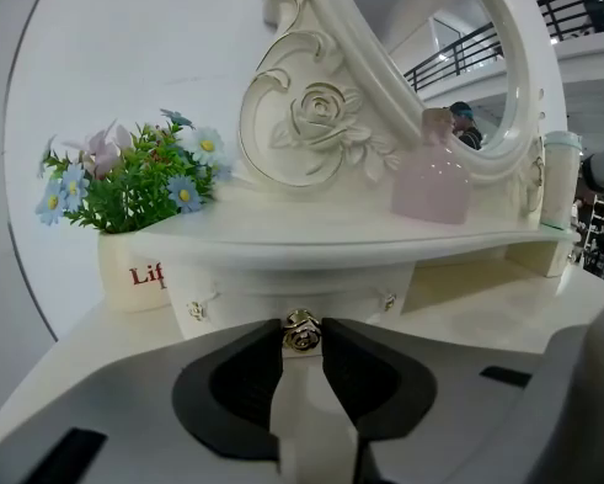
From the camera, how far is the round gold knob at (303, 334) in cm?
10.1
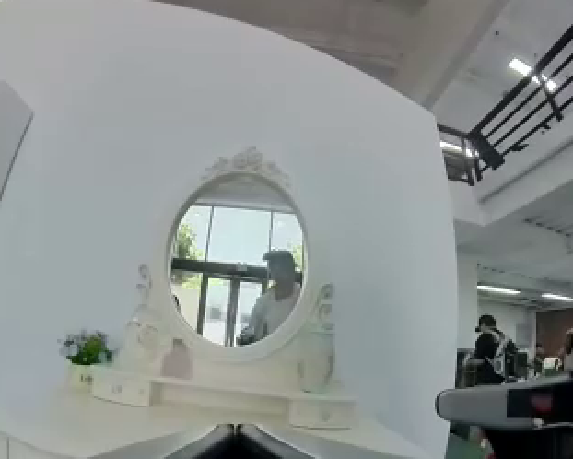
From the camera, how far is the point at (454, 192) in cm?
297.1
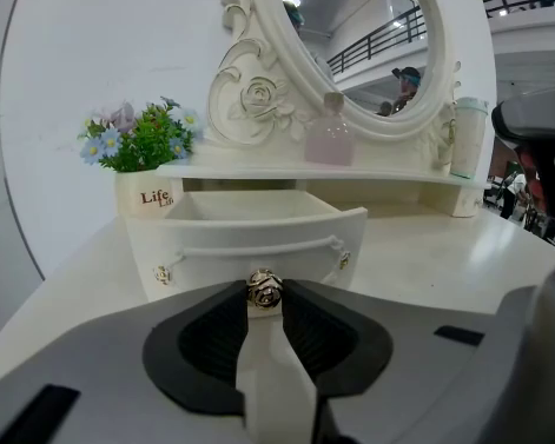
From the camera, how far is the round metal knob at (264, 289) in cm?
10.4
